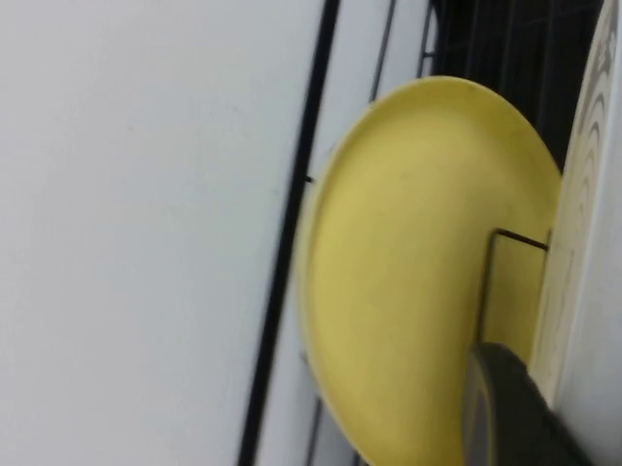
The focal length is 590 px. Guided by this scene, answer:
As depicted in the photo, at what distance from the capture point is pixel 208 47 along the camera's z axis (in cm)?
34.8

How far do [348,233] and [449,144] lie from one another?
0.080 m

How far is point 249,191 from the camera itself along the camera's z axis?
0.371 metres

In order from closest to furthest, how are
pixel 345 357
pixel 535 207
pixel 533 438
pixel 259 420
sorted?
1. pixel 533 438
2. pixel 345 357
3. pixel 535 207
4. pixel 259 420

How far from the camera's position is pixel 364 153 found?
11.53 inches

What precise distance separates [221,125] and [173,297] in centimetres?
10.7

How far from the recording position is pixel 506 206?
1.091 feet

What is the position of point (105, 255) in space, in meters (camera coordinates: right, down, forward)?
(-0.105, 0.008, 0.307)

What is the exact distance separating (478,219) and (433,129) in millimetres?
58

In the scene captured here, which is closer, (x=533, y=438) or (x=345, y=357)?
(x=533, y=438)

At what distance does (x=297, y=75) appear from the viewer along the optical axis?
1.305 ft

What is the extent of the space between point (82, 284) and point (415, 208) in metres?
0.177

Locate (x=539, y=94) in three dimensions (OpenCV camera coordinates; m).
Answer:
(0.163, -0.103, 0.415)

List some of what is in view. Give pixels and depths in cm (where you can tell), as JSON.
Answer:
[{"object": "white plate", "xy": [588, 251]}, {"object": "yellow plate", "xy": [408, 272], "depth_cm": 31.3}]

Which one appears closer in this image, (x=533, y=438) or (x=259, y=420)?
(x=533, y=438)

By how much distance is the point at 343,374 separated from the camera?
0.284 m

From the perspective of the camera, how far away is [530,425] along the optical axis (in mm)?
82

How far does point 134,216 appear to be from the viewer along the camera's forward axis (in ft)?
1.046
